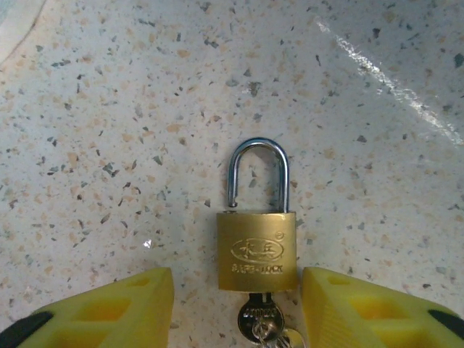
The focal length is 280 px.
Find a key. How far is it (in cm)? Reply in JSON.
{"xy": [259, 319], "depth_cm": 9.4}
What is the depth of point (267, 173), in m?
0.10
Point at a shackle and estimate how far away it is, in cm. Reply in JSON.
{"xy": [264, 143], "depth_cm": 9.4}
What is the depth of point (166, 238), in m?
0.10
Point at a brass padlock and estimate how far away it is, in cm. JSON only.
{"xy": [257, 241], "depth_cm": 8.9}
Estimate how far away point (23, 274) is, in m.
0.10
